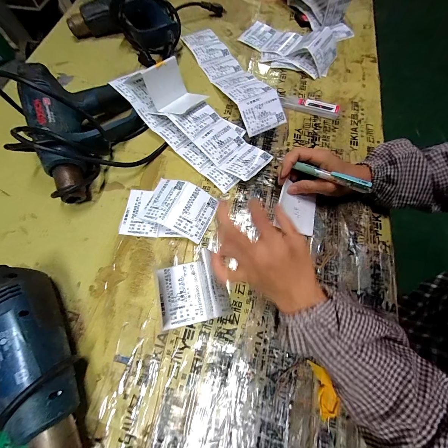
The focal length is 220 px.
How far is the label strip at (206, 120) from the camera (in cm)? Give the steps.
Edge pixels: (146, 69), (251, 177)
Real size ~ 26.9 cm
Apparent size = sqrt((251 - 146)**2 + (177 - 69)**2) = 151 px
Depth = focal length * real size / apparent size = 220 * 26.9 / 151 = 39.2 cm
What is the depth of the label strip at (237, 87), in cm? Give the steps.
Edge pixels: (203, 30), (272, 129)
Real size ~ 25.5 cm
Apparent size = sqrt((272 - 203)**2 + (129 - 30)**2) = 121 px
Depth = focal length * real size / apparent size = 220 * 25.5 / 121 = 46.4 cm
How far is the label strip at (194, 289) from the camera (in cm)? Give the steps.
Edge pixels: (160, 303), (226, 286)
Real size ~ 8.9 cm
Apparent size = sqrt((226 - 160)**2 + (303 - 286)**2) = 68 px
Depth = focal length * real size / apparent size = 220 * 8.9 / 68 = 28.8 cm
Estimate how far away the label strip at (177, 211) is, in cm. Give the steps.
Edge pixels: (152, 194), (211, 221)
Real size ~ 10.4 cm
Apparent size = sqrt((211 - 152)**2 + (221 - 194)**2) = 65 px
Depth = focal length * real size / apparent size = 220 * 10.4 / 65 = 35.2 cm
